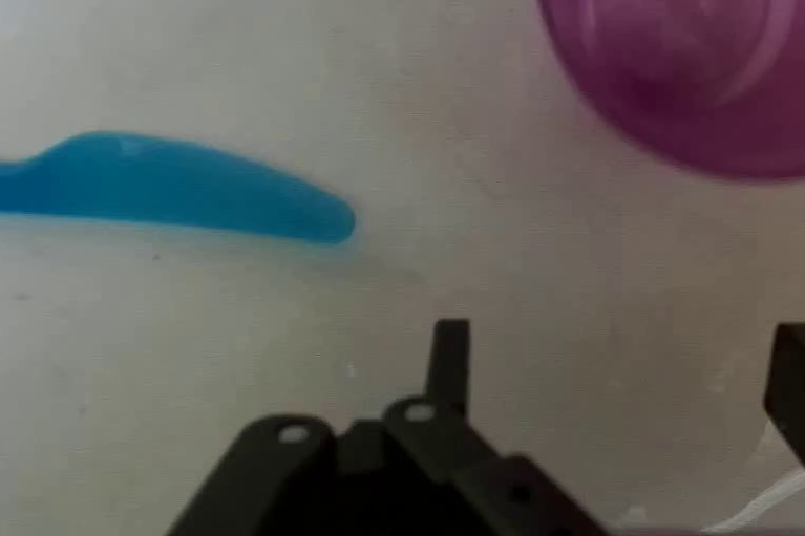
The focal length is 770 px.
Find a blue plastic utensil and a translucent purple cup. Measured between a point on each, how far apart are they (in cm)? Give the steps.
Blue plastic utensil: pixel (114, 174), depth ≈ 19.1 cm
Translucent purple cup: pixel (777, 27), depth ≈ 20.5 cm
Gap in the image plane ≈ 17.4 cm
Depth gap = 20.5 - 19.1 = 1.4 cm
Total distance = √(gap in the image plane² + depth gap²) = √(17.4² + 1.4²) = 17.5 cm
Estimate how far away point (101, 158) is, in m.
0.192
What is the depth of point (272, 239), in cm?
19.4
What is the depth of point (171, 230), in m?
0.193
